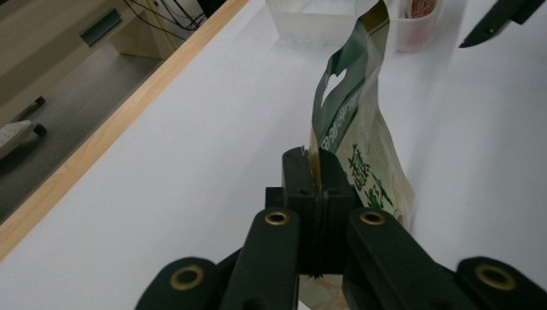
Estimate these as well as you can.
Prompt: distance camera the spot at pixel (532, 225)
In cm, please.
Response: Estimated at 21.4 cm.

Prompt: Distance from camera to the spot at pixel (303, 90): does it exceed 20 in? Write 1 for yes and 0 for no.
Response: 0

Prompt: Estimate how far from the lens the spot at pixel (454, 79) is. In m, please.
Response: It's roughly 0.315 m from the lens.

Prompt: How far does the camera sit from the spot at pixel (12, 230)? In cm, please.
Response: 37.5 cm or so.

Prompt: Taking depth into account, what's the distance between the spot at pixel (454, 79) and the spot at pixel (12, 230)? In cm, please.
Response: Best guess: 56.9 cm.

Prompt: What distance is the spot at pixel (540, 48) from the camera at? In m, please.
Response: About 0.309 m.

